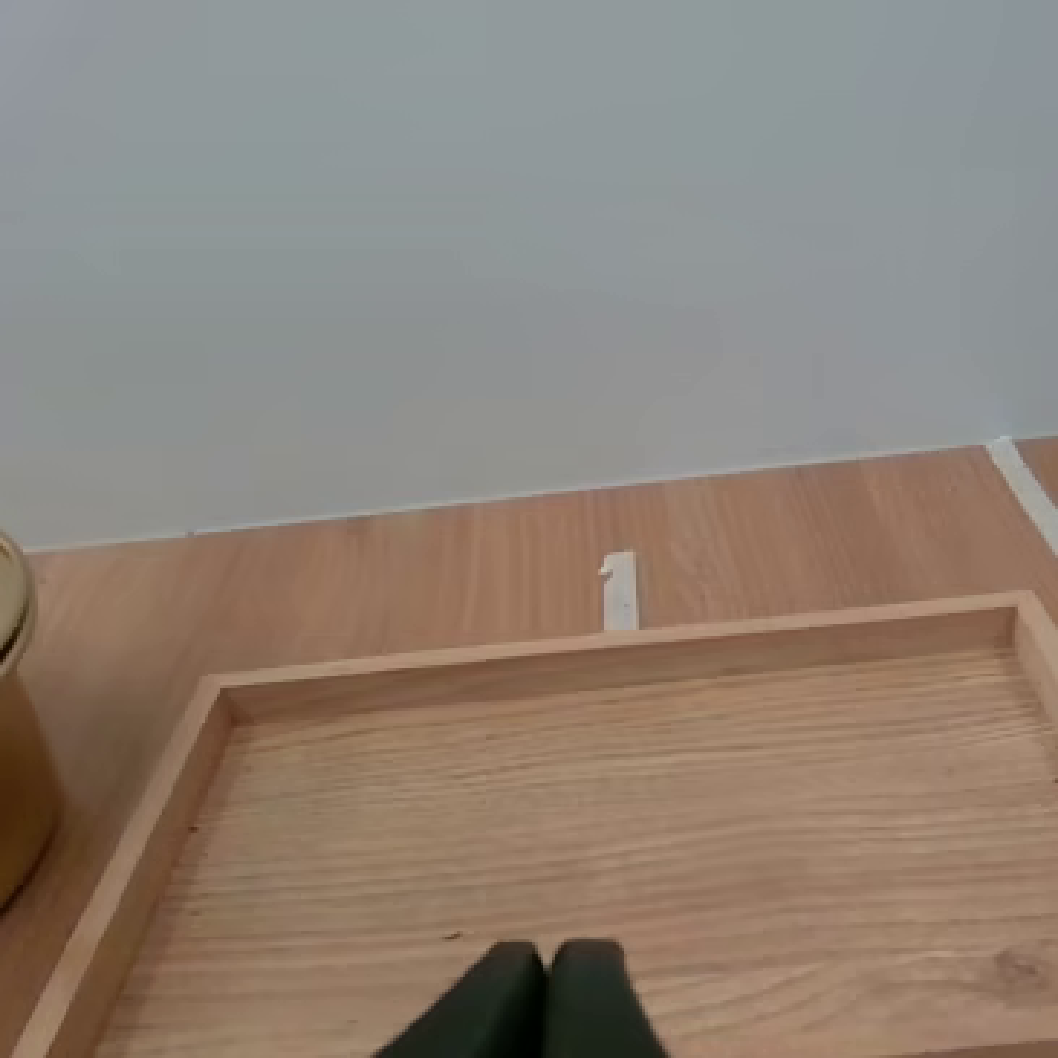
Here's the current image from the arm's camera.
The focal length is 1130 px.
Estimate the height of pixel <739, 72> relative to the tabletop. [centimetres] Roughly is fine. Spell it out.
Fifteen centimetres

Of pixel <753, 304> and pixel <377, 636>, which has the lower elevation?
Pixel <377, 636>

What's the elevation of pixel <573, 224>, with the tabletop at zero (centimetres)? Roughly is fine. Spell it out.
Eleven centimetres

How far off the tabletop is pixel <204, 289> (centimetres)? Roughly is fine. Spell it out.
Ten centimetres

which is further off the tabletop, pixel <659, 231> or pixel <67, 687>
Pixel <659, 231>

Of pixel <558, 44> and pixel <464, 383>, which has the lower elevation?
Pixel <464, 383>

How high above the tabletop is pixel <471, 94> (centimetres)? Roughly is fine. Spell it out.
Sixteen centimetres

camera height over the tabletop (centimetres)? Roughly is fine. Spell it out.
Twenty-two centimetres

